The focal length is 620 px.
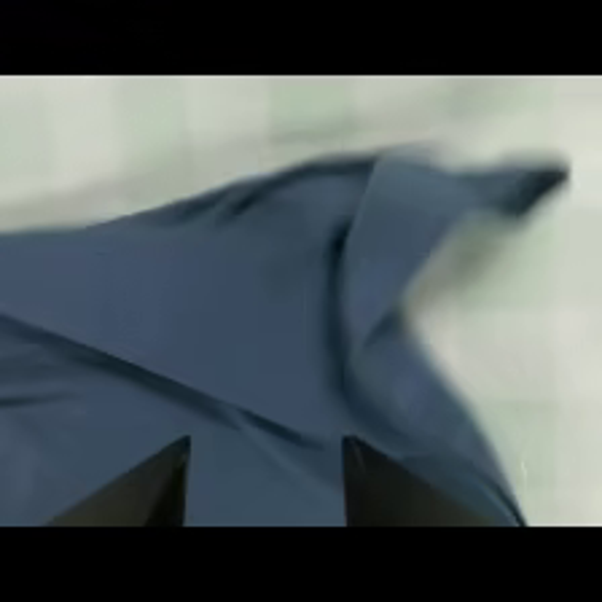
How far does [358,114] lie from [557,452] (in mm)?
178

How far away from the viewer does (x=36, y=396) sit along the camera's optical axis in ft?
1.099

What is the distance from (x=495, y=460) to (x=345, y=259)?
11.8 cm

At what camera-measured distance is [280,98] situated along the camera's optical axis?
0.287 metres

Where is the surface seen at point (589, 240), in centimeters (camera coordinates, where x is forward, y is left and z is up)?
(26.0, -13.8, 4.0)

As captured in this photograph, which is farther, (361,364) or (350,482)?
(361,364)

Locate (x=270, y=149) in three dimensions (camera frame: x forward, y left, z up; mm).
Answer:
(293, -4, 88)

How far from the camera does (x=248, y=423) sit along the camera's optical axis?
0.305 metres

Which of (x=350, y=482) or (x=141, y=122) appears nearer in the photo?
(x=350, y=482)

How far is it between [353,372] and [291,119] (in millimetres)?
122

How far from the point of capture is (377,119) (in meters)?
0.276

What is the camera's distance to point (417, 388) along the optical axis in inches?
11.33

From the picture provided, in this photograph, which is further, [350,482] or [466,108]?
[466,108]

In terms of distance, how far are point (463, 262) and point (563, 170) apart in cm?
5.4

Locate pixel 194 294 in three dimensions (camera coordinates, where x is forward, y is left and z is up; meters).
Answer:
(0.302, 0.033, 0.020)

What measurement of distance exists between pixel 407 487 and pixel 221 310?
166 mm

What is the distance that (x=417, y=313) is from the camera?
288mm

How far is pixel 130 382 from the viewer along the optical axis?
1.053 feet

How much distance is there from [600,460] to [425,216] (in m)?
0.134

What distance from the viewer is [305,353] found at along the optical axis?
29.5 cm

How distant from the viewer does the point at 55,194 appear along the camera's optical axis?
0.333 metres
